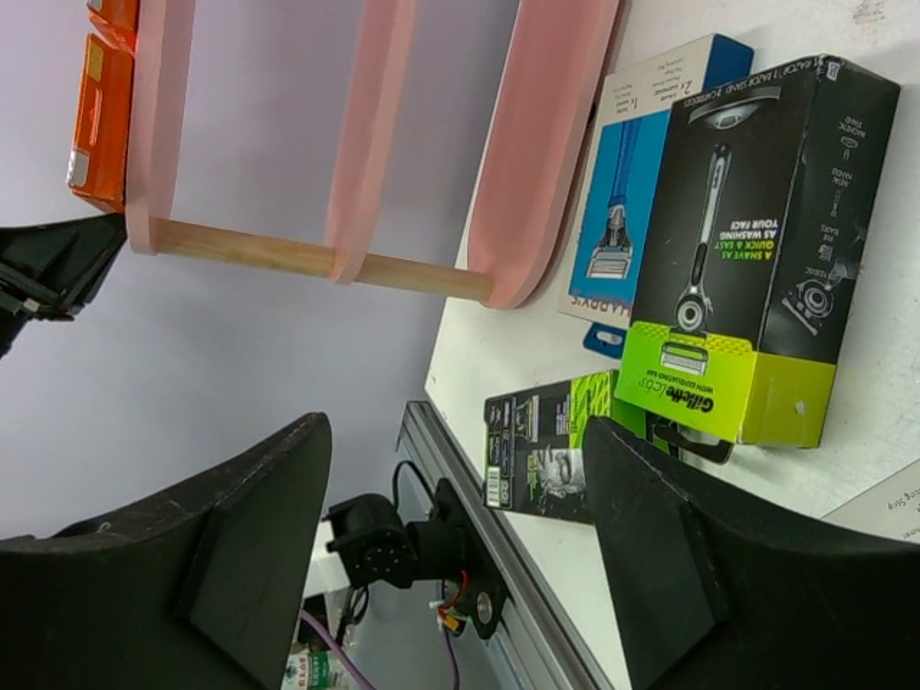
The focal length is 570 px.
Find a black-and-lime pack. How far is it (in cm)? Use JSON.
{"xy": [765, 194], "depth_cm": 26.8}
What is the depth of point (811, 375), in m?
0.273
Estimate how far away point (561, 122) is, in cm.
50.9
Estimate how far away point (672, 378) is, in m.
0.312
